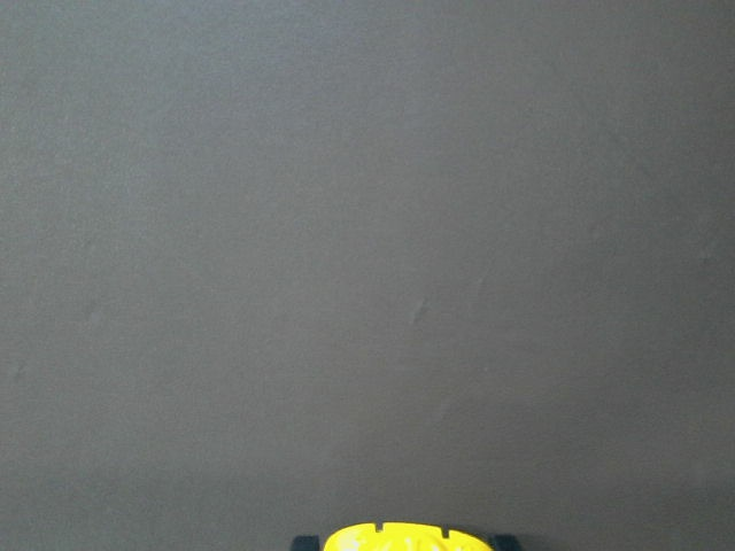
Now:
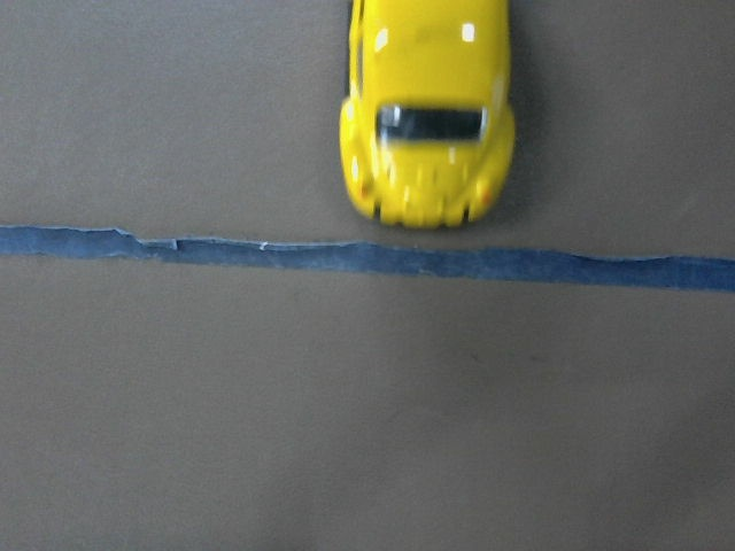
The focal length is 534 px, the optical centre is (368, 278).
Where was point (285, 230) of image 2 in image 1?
out of view
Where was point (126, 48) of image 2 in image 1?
[179, 439]
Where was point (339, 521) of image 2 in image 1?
out of view
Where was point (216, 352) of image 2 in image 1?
out of view
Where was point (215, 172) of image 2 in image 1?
out of view
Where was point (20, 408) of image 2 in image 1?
out of view
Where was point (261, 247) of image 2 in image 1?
out of view
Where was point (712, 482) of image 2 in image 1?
out of view
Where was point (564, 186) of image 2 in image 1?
out of view
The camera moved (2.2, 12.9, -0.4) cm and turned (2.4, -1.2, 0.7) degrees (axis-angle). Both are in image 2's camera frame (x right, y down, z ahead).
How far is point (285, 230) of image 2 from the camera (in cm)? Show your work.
In image 1: out of view, so can't triangulate
Depth ≈ 15.8 cm
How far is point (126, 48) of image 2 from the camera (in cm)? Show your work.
In image 1: (179, 439)
Lens distortion: small
Corrected for the turn = (179, 439) rotated by (-2.4, 1.2, -0.7) degrees = (191, 465)
Parallax in y = 465 - 48 = 417 px
Pixels from centre = 465 - 278 = 187 px
Depth = (focal length × move down - pixels from centre × move ahead) / parallax = (534 × 12.9 - 187 × (-0.4)) / 417 = (6888.6 - (-74.8)) / 417 = 6963.4 / 417 = 16.7 cm
